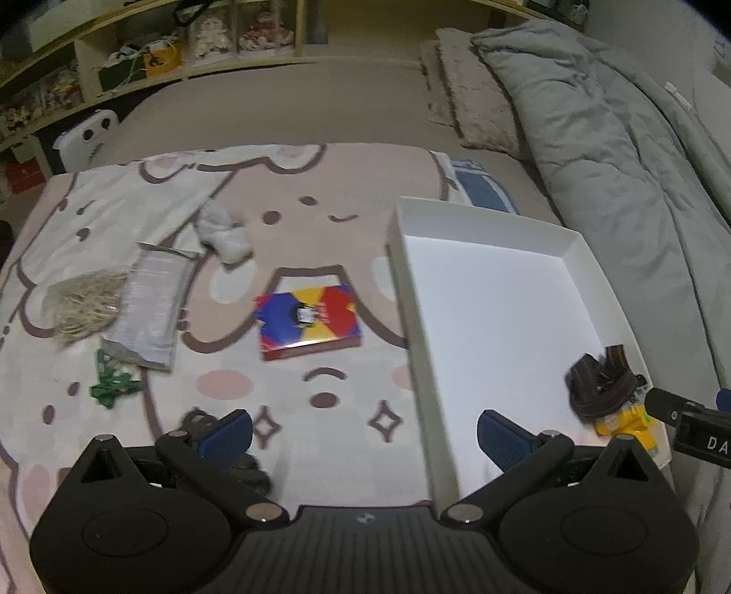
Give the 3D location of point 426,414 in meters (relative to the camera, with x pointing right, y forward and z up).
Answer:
(0.047, 0.258, -0.062)

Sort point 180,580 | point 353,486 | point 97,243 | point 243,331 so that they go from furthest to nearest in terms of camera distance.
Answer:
point 97,243 > point 243,331 > point 353,486 > point 180,580

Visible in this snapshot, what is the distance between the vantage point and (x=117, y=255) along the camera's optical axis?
0.324m

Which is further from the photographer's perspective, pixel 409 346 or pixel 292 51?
pixel 292 51

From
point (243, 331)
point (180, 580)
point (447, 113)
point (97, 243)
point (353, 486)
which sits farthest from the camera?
point (447, 113)

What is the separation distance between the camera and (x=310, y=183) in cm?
41.2

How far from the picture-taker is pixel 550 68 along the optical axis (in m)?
0.428

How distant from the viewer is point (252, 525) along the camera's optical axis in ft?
0.186

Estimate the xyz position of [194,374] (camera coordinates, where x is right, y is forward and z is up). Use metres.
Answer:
(-0.149, 0.271, -0.036)

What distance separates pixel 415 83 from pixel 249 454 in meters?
0.882

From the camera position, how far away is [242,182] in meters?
0.402

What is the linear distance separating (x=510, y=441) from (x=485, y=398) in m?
0.186

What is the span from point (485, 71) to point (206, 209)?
624 mm

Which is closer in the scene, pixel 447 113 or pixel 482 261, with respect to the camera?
pixel 482 261

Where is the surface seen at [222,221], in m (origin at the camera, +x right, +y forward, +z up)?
(-0.148, 0.320, 0.117)

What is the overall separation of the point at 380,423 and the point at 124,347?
233mm

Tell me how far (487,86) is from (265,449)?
0.727 meters

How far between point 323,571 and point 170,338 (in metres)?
0.287

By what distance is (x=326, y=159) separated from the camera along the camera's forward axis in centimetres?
43.4

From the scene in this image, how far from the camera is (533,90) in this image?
444mm

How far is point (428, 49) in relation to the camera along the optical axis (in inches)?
26.76

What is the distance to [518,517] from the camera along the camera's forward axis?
55mm
